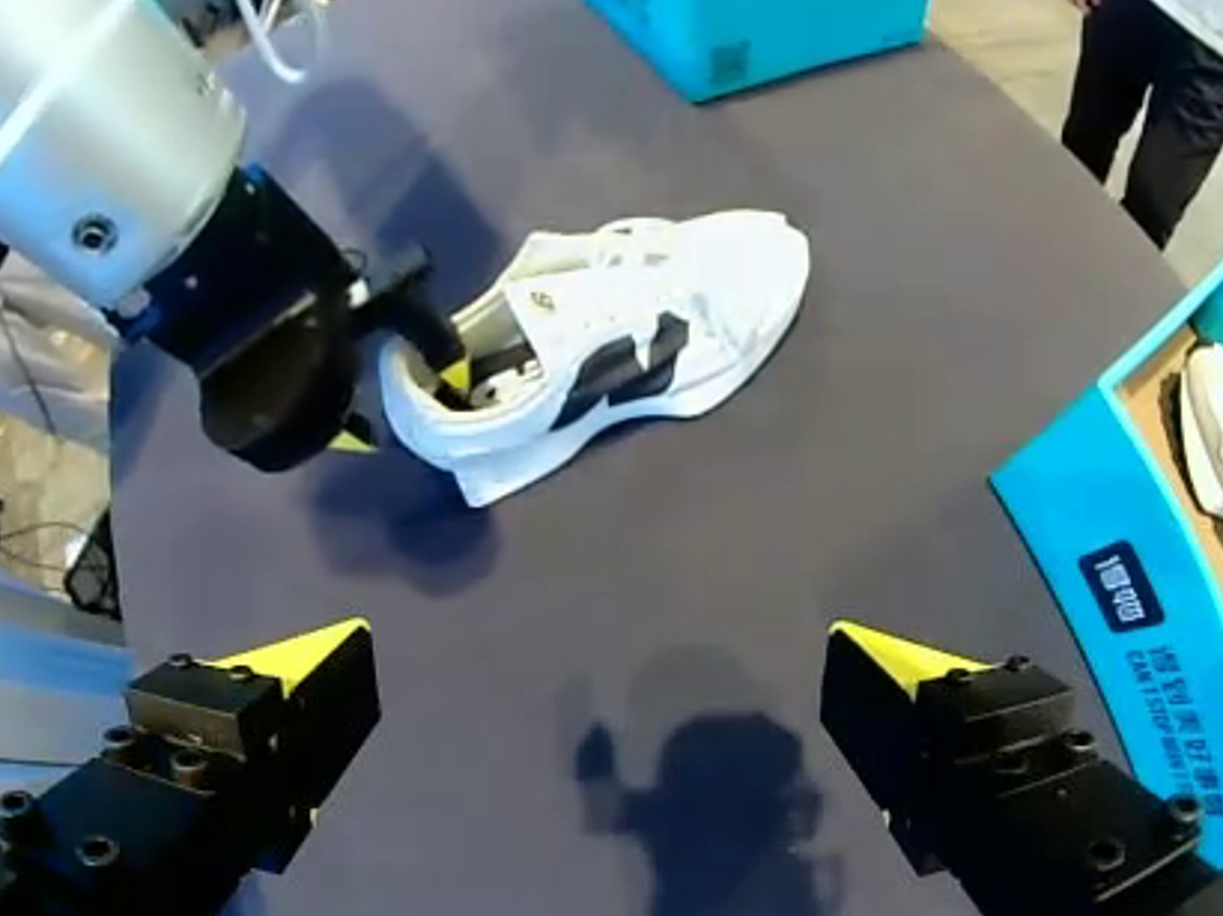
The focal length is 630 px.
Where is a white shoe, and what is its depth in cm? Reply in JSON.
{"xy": [621, 341], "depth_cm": 34.5}
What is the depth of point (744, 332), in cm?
37.3
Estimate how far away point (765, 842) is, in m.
0.290
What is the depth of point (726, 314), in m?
0.364
